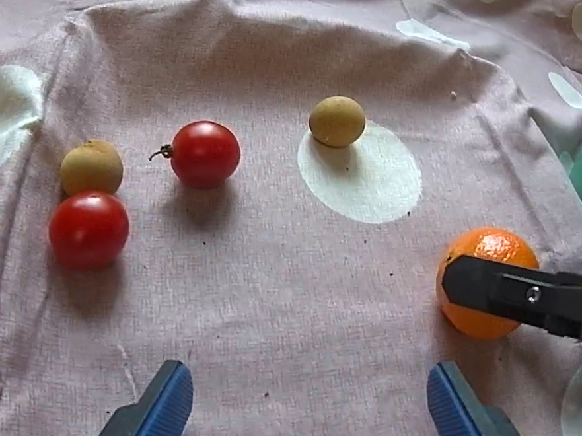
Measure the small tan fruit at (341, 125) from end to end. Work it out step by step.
True span ≈ 2.6 cm
Edges: (319, 103), (356, 140)
Apparent span = √((356 - 319)² + (140 - 103)²) = 52 px
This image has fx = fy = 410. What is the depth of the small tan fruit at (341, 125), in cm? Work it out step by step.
Depth = focal length · true span / apparent span = 410 · 2.6 / 52 = 20.5 cm
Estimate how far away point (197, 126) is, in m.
0.154
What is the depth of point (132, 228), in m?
0.150
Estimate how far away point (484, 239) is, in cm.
15.2
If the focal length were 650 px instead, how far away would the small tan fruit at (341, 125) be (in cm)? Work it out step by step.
Depth = focal length · true span / apparent span = 650 · 2.6 / 52 = 32.5 cm
